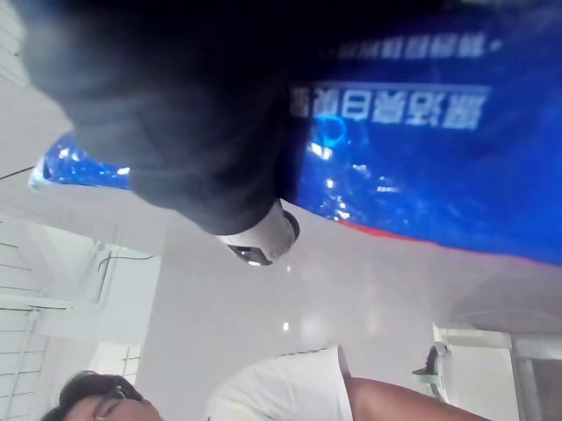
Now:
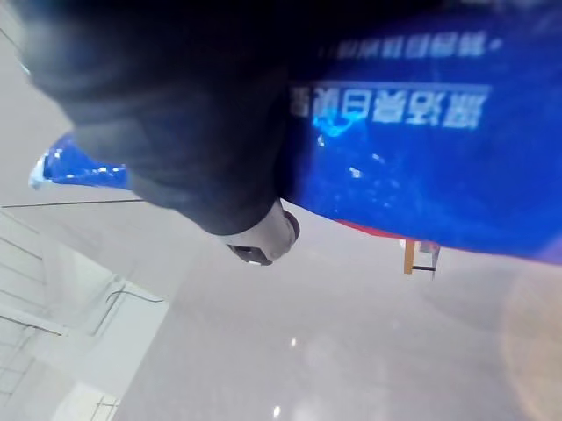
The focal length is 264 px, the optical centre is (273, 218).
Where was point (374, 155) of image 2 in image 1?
moved
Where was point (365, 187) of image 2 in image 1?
moved
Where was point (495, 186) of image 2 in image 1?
on the gripper
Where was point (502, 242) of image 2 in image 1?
on the gripper
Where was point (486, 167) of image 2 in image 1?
on the gripper
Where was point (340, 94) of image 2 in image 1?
moved
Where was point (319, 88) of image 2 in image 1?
moved
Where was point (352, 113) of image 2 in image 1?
moved
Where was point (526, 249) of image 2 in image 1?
on the gripper
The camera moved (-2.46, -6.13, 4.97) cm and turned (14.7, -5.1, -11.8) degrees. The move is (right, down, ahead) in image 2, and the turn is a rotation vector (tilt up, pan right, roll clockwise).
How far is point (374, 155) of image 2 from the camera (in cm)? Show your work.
In image 1: it moved, so can't triangulate
Depth by eye ≈ 7.0 cm
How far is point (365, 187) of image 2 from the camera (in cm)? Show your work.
In image 1: it moved, so can't triangulate
Depth by eye ≈ 7.5 cm
